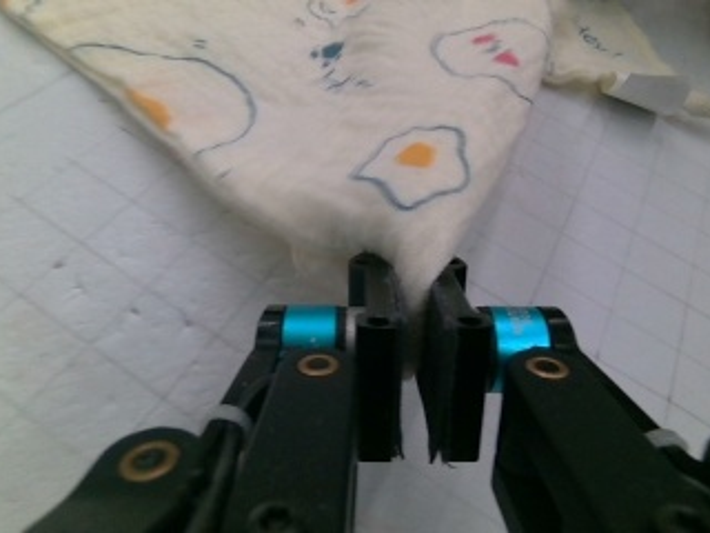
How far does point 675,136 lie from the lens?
0.22 metres

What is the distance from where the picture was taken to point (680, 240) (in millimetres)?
181

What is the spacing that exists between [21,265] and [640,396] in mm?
180

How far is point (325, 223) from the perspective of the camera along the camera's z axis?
12.6 centimetres

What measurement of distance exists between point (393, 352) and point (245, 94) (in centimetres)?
13.0

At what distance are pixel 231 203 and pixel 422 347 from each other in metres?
0.08

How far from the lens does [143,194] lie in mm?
148

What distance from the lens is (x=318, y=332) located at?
8.2cm

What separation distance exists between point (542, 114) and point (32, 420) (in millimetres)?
208

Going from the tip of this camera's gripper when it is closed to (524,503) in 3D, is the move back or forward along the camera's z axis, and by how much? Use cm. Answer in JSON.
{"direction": "back", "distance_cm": 4.5}

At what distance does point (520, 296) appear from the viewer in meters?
0.15

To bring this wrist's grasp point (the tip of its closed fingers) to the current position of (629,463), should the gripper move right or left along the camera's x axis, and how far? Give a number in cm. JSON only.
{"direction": "right", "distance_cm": 2.0}

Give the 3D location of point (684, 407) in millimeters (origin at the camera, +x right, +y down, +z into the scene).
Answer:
(99, 42, 143)

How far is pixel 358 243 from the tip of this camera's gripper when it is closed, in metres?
0.02

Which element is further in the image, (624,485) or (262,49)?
(262,49)

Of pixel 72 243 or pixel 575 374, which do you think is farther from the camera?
pixel 72 243

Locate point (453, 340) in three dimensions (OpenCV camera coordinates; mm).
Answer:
(16, 12, 77)

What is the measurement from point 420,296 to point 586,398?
1.54 inches

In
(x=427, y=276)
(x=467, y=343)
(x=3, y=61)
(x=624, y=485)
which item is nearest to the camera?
(x=624, y=485)

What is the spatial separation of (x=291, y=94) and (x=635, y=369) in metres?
0.15

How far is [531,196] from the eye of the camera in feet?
0.59

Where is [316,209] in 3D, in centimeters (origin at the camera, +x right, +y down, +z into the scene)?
(-1.0, -1.5, 12.9)

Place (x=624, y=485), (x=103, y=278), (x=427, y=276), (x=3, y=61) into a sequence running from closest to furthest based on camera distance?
(x=624, y=485), (x=427, y=276), (x=103, y=278), (x=3, y=61)

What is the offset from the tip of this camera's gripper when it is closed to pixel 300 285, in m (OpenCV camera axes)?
(-0.025, -0.002, 0.018)

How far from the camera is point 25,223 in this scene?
0.14 metres

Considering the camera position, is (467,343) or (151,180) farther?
(151,180)

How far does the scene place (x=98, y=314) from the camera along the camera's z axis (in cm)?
12.6
